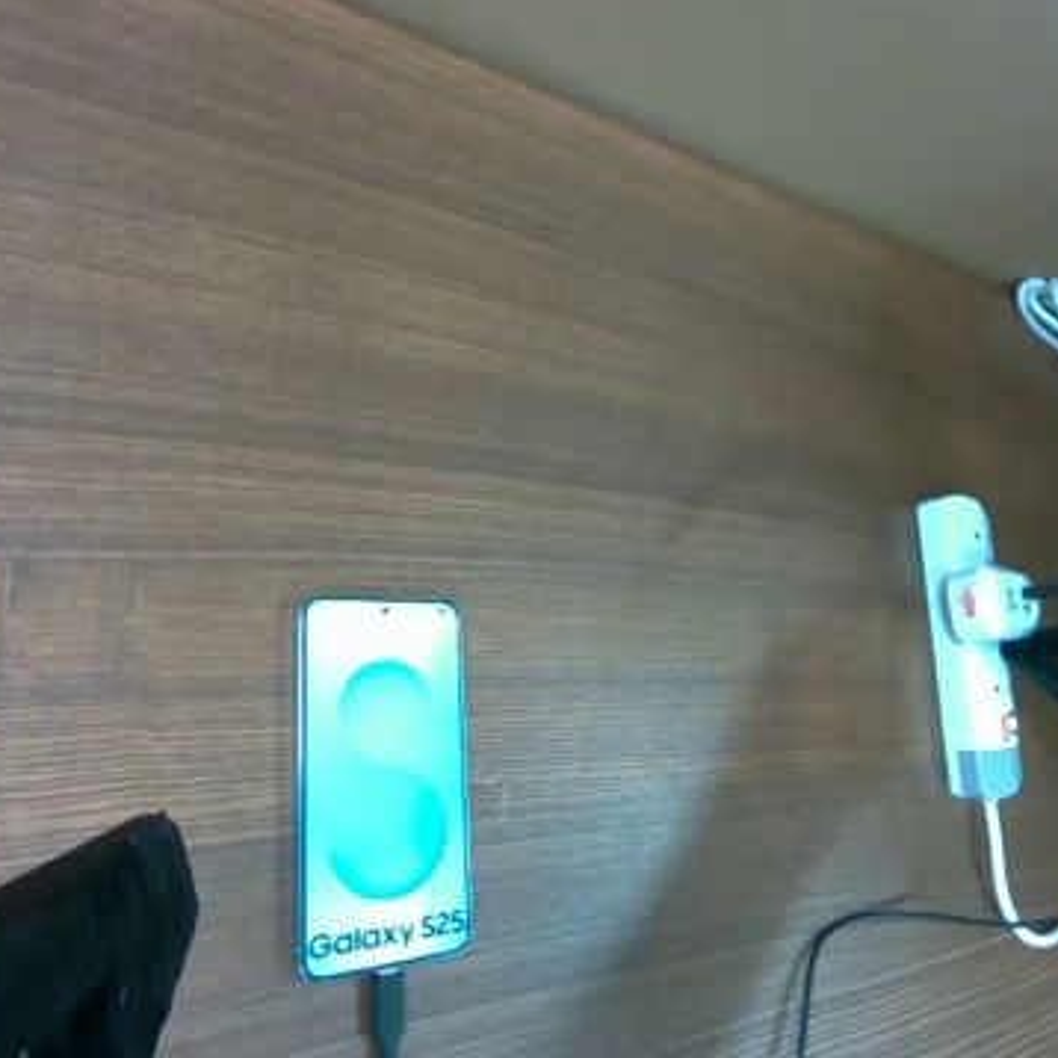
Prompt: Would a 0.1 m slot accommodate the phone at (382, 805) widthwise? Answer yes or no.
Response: yes

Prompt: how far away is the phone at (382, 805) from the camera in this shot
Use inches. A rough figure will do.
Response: 15

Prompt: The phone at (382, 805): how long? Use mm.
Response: 142

